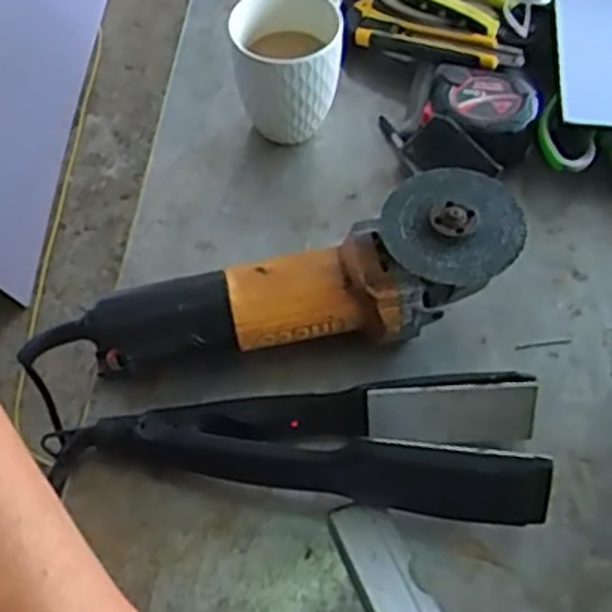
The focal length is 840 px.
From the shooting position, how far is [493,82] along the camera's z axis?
2.181 ft

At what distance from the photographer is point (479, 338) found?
0.592 metres

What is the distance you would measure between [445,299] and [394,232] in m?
0.056

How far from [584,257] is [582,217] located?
0.129ft

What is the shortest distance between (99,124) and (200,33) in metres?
0.986

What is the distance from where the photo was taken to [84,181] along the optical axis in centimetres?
162.6

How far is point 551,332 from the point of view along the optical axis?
593 millimetres

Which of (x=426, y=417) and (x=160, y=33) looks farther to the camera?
(x=160, y=33)

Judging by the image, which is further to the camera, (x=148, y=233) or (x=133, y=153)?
(x=133, y=153)

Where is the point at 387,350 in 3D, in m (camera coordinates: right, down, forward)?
(0.055, 0.030, 0.586)

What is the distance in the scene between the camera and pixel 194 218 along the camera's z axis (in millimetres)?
641

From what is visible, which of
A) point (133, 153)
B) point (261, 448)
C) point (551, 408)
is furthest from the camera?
point (133, 153)

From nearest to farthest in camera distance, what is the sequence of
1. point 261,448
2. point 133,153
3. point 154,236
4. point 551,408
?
point 261,448 < point 551,408 < point 154,236 < point 133,153

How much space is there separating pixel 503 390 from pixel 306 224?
0.210m

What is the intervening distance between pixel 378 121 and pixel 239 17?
0.149 m

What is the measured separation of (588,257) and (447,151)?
0.423 ft

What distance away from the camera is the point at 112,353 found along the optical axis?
0.538m

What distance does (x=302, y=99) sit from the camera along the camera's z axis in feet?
2.034

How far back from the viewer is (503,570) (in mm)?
510

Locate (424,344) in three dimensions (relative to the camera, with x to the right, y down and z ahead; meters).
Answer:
(0.081, 0.025, 0.584)

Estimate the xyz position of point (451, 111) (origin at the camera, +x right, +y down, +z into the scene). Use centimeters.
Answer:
(11.3, -15.2, 65.3)

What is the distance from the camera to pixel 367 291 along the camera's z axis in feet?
1.734

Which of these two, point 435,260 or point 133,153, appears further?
point 133,153
